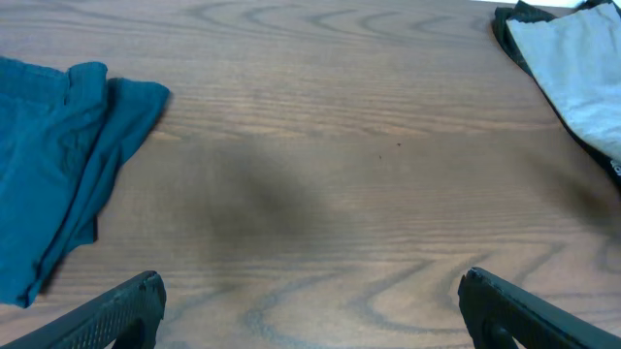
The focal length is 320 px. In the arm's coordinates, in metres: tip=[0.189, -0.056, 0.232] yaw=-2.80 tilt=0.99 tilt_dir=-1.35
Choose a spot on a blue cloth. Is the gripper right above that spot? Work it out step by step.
Blue cloth: pixel (79, 119)
Spot straight below the gripper: (265, 334)
Gap right in the image ≈ -0.206 m
Gap up in the image ≈ 0.189 m
Image right, in the arm's axes = (cos(yaw), sin(yaw)) = (cos(-2.80), sin(-2.80)) = (-0.942, -0.335)
Image up, in the arm's axes = (-sin(yaw), cos(yaw)) = (0.335, -0.942)
Move = gap right × image right + gap up × image up = -0.206 × (-0.942, -0.335) + 0.189 × (0.335, -0.942) = (0.257, -0.109) m
Target = tip + move = (0.189, -0.056) + (0.257, -0.109) = (0.446, -0.165) m
Length of the move = √(0.257² + (-0.109)²) = 0.279 m
Lined up (within 0.02 m)? 0.279 ≥ 0.02, so no
